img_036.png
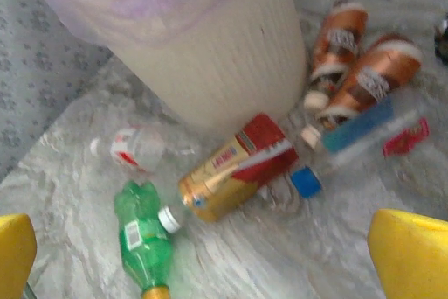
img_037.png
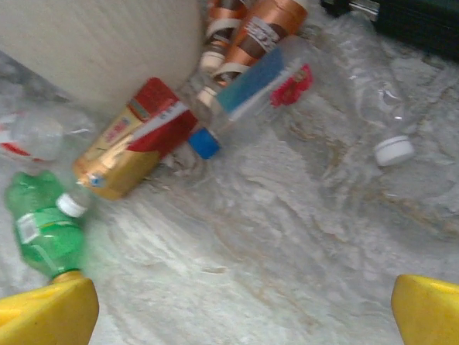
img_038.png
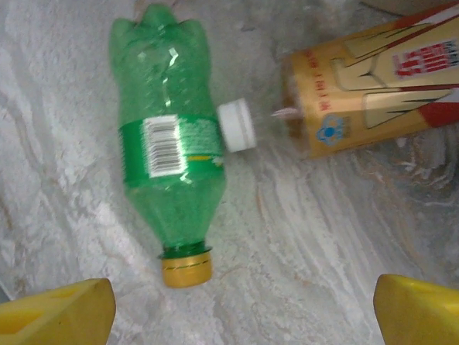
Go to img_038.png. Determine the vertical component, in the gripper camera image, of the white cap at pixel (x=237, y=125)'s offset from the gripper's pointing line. 25 millimeters up
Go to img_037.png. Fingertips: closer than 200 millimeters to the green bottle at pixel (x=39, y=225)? no
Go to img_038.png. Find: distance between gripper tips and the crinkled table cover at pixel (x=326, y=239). 131 millimeters
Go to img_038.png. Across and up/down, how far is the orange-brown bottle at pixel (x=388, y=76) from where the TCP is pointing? 74 millimeters right and 53 millimeters up
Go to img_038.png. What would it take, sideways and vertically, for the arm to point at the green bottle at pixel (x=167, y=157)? 39 millimeters left and 14 millimeters up
